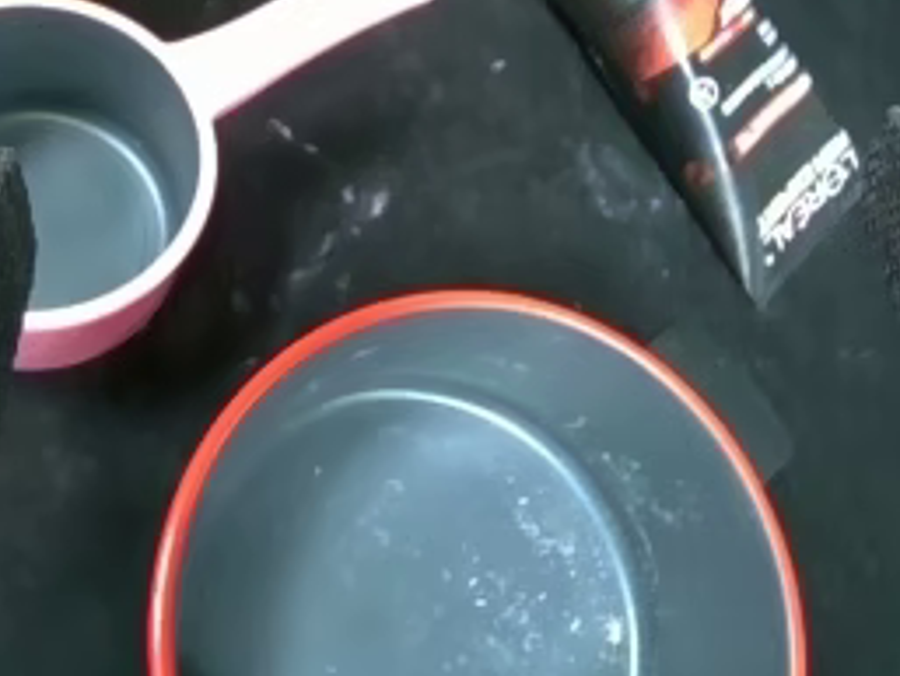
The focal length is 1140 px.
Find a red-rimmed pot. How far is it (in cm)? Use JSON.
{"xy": [474, 635], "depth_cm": 30.2}
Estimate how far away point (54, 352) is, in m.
0.28
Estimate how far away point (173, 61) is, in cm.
28.3
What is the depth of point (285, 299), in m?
0.33
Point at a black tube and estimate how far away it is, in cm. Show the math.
Location: (709, 78)
Endpoints: (642, 139), (783, 42)
Size in the image = √((783 − 642)² + (139 − 42)²) = 171 px
Physical size ≈ 5.6 cm
Distance = focal length × physical size / size in the image = 1140 × 5.6 / 171 = 37.3 cm
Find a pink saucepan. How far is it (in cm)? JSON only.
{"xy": [33, 75], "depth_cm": 31.0}
